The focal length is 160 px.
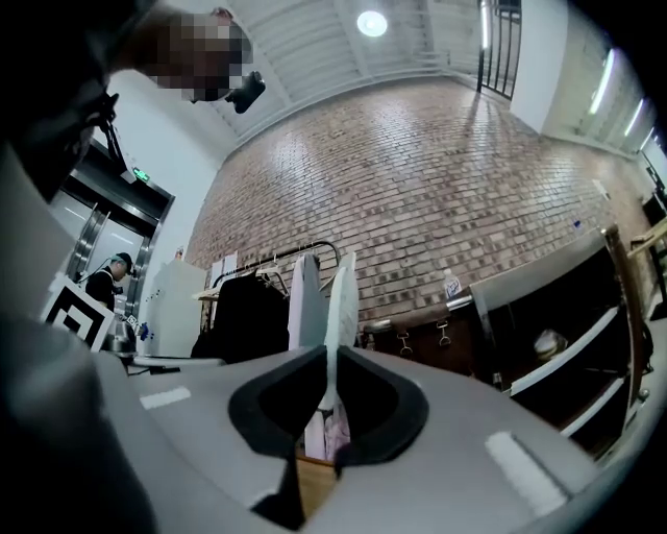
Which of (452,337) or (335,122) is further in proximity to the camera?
(335,122)

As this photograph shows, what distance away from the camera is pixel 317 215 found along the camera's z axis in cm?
120.2

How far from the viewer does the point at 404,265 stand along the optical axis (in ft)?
2.806

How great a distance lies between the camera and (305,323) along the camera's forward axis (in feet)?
1.476

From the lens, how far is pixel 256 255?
50.38 inches

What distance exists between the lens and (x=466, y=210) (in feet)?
2.713

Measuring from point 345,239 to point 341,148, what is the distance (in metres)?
1.169

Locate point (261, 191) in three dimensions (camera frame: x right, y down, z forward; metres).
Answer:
(-0.880, -0.890, 1.651)

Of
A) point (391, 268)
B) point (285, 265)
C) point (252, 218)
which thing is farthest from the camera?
point (252, 218)

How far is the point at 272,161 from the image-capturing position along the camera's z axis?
74.35 inches

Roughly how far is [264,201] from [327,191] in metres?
0.753

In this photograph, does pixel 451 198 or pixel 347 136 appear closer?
pixel 451 198

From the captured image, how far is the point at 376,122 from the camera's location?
150.6 centimetres

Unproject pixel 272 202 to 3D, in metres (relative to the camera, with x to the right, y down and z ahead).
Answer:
(-0.642, -0.651, 1.472)

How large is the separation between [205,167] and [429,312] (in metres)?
4.488

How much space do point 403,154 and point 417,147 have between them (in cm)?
18.1

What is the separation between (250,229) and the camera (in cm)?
144.1
